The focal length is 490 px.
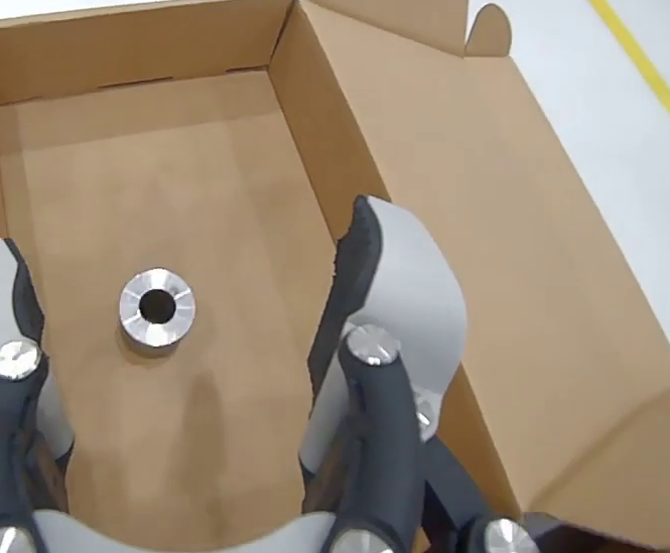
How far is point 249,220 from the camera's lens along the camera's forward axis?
0.311m

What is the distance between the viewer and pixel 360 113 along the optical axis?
11.35 inches

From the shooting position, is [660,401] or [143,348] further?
[660,401]

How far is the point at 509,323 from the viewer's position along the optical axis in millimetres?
296

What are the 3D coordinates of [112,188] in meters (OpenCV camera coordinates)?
(-0.141, -0.055, 0.284)

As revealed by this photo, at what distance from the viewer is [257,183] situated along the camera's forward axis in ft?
1.054

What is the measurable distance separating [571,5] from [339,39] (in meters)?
1.695

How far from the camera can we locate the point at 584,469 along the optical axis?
0.289 meters

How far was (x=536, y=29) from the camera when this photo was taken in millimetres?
1531

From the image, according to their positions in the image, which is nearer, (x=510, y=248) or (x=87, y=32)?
(x=87, y=32)

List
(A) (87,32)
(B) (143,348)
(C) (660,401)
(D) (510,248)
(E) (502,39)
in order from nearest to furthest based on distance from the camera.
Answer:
(B) (143,348), (A) (87,32), (D) (510,248), (C) (660,401), (E) (502,39)

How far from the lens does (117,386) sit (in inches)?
9.96

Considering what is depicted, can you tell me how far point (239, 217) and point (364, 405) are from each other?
24.3cm

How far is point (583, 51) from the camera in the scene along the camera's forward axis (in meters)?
1.579

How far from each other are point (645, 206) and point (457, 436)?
4.552ft

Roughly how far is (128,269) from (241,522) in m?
0.153

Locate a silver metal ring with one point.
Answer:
(154, 309)

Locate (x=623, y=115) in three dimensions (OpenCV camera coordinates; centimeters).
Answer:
(80.8, -45.9, 153.2)
